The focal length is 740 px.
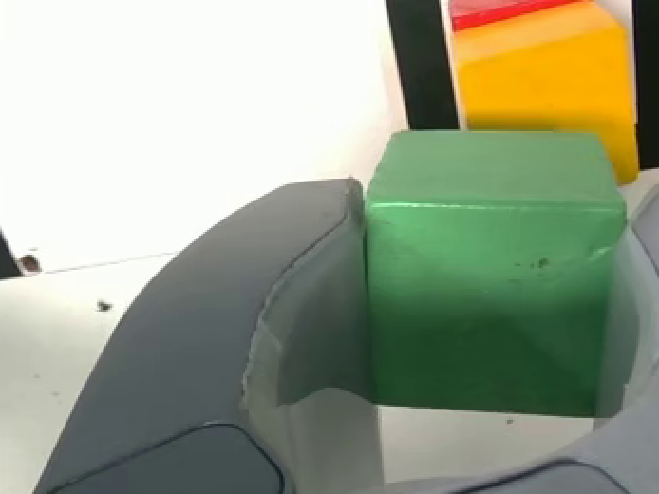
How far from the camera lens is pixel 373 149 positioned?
0.269 m

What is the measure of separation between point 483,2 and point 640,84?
0.228 ft

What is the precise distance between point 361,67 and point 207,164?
68mm

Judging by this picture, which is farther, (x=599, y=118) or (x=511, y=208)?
(x=599, y=118)

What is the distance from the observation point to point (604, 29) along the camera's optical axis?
16.5 cm

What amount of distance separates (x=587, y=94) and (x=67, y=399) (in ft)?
0.880

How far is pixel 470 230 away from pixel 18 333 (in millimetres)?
270

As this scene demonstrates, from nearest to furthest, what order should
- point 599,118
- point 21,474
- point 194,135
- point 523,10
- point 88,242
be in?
point 599,118 < point 523,10 < point 194,135 < point 88,242 < point 21,474

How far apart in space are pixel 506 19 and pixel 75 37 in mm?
152

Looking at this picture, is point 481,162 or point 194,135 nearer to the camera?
point 481,162

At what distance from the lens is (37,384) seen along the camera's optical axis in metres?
0.338

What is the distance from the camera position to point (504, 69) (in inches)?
6.72

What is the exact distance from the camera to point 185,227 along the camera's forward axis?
0.293m

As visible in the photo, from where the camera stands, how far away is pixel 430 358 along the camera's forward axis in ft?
0.389

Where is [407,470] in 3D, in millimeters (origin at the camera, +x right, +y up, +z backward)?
(36, -102, -336)

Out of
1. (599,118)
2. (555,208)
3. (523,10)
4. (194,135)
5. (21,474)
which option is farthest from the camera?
(21,474)

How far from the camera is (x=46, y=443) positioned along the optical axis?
1.161 feet

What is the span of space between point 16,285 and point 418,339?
0.803 ft

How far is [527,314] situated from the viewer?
112mm

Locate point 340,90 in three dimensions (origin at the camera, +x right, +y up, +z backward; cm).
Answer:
(0.4, 5.5, -26.1)

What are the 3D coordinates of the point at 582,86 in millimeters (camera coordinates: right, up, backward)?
(59, 37, -169)

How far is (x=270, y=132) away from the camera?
0.890 ft

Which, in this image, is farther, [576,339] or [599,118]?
[599,118]
